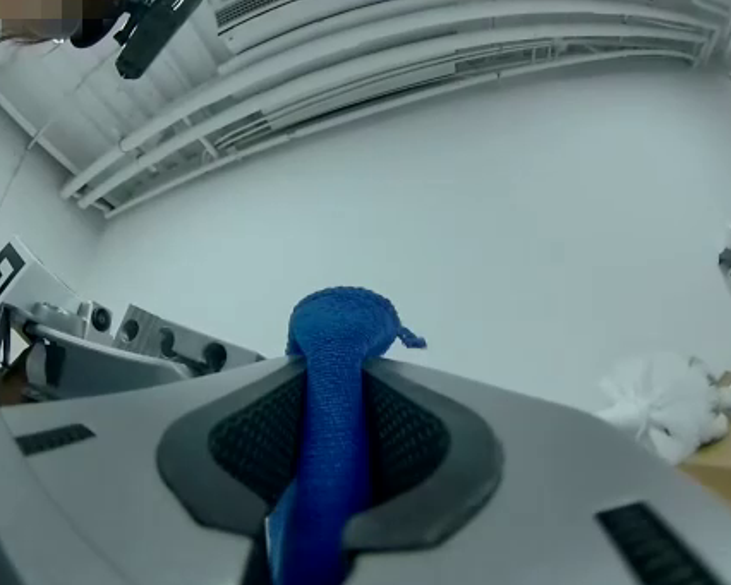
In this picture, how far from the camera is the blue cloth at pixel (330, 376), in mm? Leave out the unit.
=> 104
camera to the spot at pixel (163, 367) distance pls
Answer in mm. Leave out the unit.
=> 97
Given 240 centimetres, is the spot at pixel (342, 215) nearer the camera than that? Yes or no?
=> Yes
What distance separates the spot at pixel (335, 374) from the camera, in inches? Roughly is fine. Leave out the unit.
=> 4
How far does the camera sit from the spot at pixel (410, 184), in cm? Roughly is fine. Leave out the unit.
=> 114
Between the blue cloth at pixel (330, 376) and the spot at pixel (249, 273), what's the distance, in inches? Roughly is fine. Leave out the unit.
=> 47
